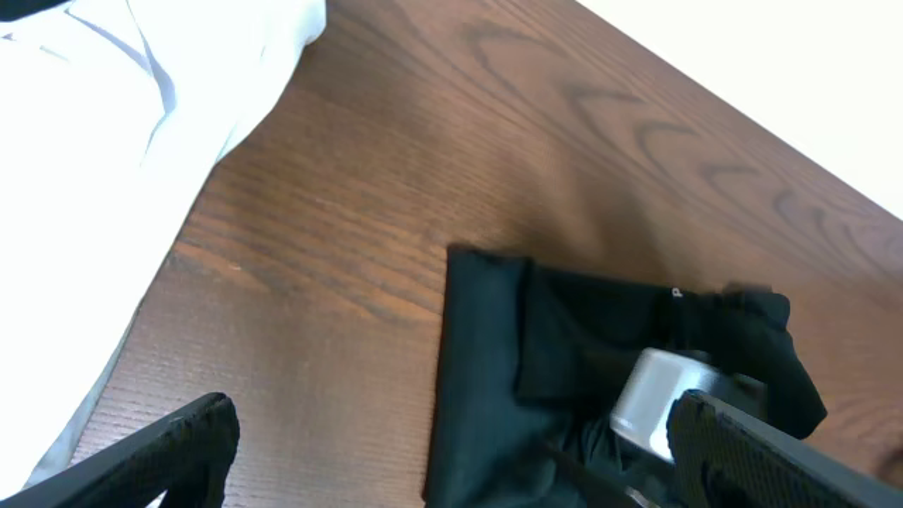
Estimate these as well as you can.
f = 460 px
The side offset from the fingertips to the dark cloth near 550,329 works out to 3 inches to the right.
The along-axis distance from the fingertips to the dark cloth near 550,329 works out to 9 inches.
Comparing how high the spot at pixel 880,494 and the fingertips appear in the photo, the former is lower.
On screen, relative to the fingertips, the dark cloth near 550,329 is higher.
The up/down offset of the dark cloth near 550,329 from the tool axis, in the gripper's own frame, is 5 inches down.
